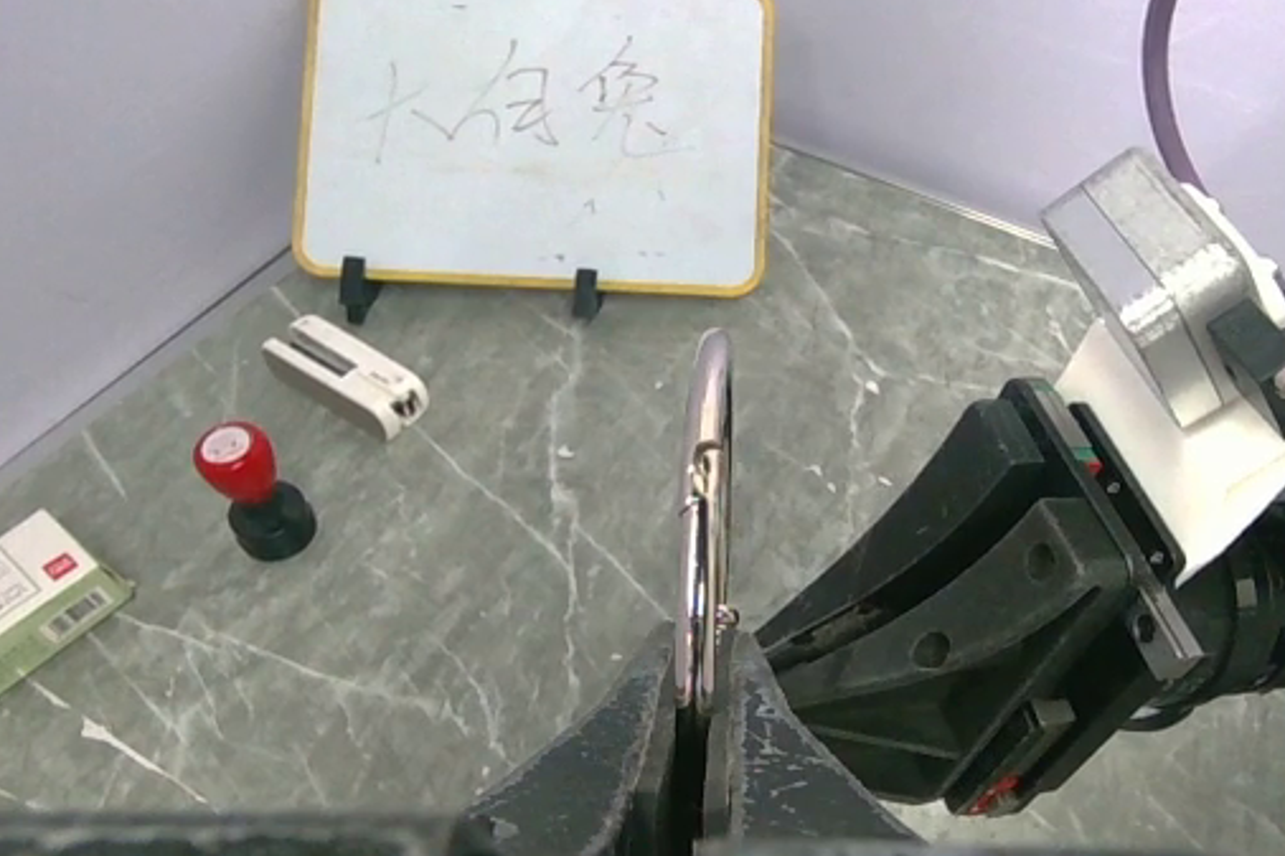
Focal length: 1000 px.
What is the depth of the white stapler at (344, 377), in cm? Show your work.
Actual span ≈ 4.2 cm
Endpoints: (328, 405), (364, 344)
Span in the image = √((364 - 328)² + (405 - 344)²) = 71 px
Depth = focal length × actual span / span in the image = 1000 × 4.2 / 71 = 59.2 cm
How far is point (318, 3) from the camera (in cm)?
62.9
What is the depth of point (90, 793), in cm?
45.6
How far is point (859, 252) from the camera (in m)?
0.70
